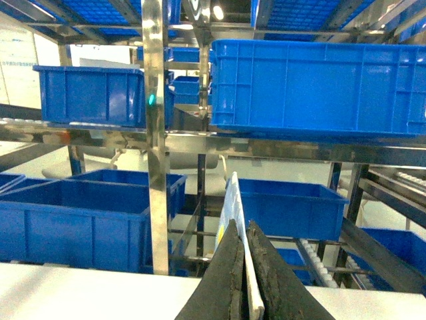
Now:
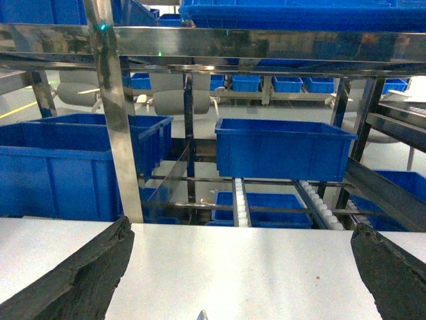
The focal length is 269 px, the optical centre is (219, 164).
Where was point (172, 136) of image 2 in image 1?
[186, 192]
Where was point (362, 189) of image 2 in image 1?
[356, 248]
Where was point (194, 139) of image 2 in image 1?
[205, 196]
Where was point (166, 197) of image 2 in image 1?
[183, 251]
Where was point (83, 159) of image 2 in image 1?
[121, 219]
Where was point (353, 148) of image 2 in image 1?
[348, 209]
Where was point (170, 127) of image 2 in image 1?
[184, 184]
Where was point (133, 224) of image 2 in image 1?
[160, 276]
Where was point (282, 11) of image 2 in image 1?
[280, 129]
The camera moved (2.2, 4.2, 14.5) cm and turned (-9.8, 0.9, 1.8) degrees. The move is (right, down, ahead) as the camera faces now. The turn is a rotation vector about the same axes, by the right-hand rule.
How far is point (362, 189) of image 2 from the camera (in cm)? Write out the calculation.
Same point in image 1: (356, 248)
Lens distortion: small
Corrected for the turn = (356, 248) rotated by (9.8, -0.9, -1.8) degrees = (348, 195)
Disparity in x = 348 − 362 = -14 px
Pixels from centre = 348 − 219 = 129 px
Depth = (focal length × move right − pixels from centre × move ahead) / disparity = (269 × 2.2 − 129 × 14.5) / (-14) = (591.8 − 1870.5) / (-14) = -1278.7 / (-14) = 91.3 cm
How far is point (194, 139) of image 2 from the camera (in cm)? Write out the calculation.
Same point in image 1: (205, 196)
Lens distortion: small
Corrected for the turn = (205, 196) rotated by (9.8, -0.9, -1.8) degrees = (201, 150)
Disparity in y = 150 − 139 = 11 px
Pixels from centre = 150 − 164 = -14 px
Depth = (focal length × move down − pixels from centre × move ahead) / disparity = (269 × 4.2 − (-14) × 14.5) / 11 = (1129.8 − (-203)) / 11 = 1332.8 / 11 = 121.2 cm
